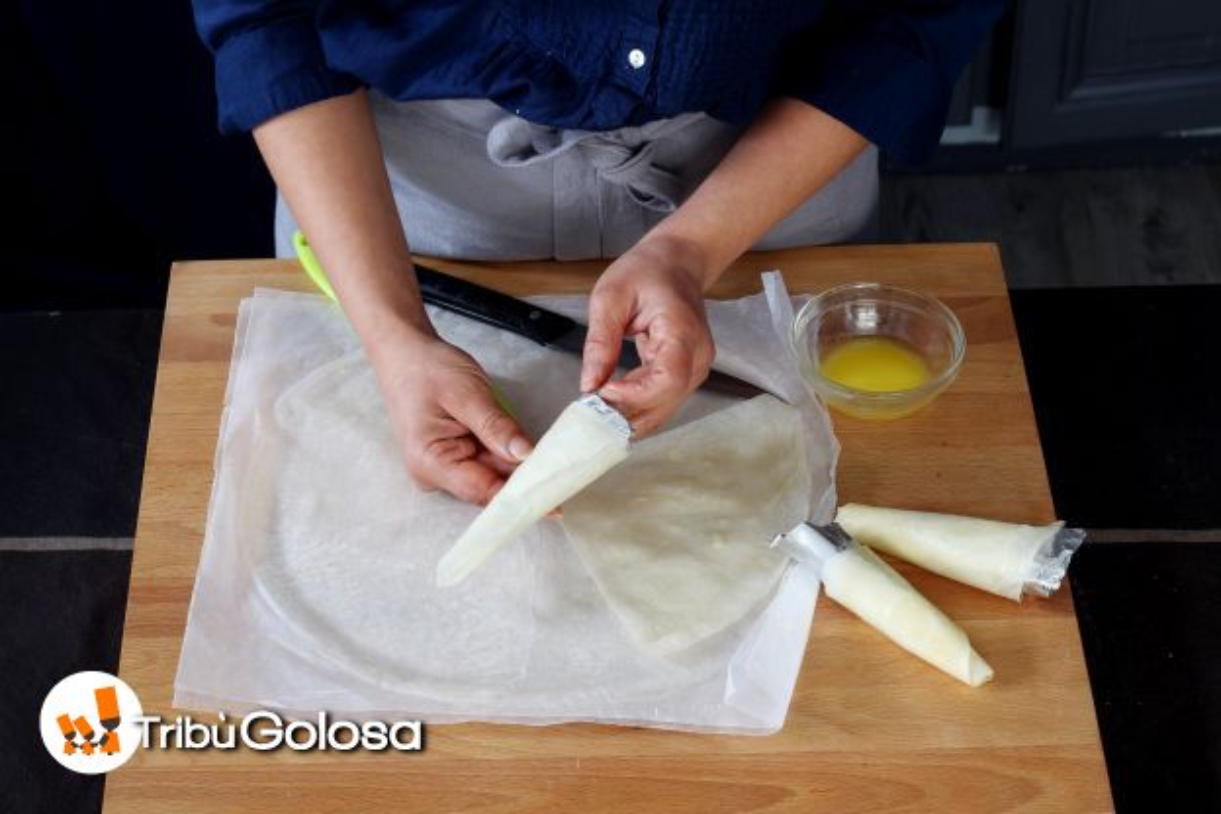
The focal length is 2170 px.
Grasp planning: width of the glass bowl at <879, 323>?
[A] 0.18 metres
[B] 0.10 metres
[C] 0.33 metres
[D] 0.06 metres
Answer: B
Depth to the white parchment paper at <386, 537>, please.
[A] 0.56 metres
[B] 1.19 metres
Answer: B
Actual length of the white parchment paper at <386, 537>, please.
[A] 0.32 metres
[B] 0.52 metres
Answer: A
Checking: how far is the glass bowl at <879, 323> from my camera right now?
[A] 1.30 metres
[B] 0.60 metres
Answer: A
